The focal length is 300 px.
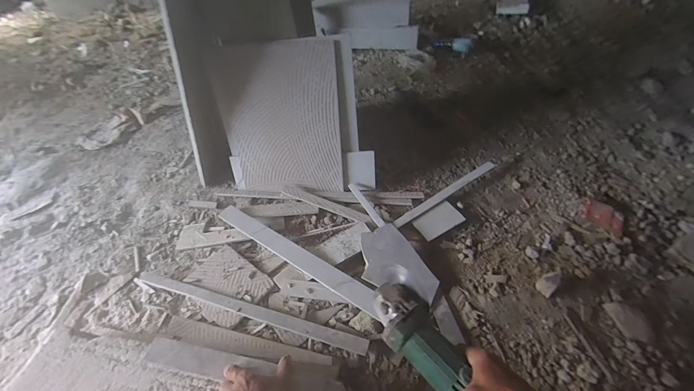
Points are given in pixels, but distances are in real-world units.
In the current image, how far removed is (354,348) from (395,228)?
31.0cm

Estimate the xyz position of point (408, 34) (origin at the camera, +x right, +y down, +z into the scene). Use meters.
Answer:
(0.320, -0.833, 1.554)

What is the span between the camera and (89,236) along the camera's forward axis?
0.891m

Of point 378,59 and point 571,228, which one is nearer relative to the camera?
point 571,228

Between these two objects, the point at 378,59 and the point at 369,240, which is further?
the point at 378,59

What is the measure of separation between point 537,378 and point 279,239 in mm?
634

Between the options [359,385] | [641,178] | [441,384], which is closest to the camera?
[441,384]

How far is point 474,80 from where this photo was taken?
1352 millimetres

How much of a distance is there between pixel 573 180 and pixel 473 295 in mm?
529

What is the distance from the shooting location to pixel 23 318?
74.3 centimetres

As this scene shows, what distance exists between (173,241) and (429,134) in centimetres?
88.4

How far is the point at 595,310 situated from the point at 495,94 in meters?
0.897

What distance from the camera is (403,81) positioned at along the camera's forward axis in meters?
1.388

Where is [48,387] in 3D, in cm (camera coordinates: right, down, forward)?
(-53.3, 34.2, 53.7)

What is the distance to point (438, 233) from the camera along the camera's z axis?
2.659ft

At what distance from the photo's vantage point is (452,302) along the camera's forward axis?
67.9cm

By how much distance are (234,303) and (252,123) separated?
477 mm

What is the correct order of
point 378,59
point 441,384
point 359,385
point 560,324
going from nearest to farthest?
point 441,384, point 359,385, point 560,324, point 378,59

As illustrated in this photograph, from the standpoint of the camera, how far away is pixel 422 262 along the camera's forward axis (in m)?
0.724

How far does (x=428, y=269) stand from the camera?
71.7 cm

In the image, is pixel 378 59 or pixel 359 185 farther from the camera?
pixel 378 59

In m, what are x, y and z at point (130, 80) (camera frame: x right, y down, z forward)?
(-1.242, -0.656, 1.722)

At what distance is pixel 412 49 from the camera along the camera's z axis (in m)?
1.580
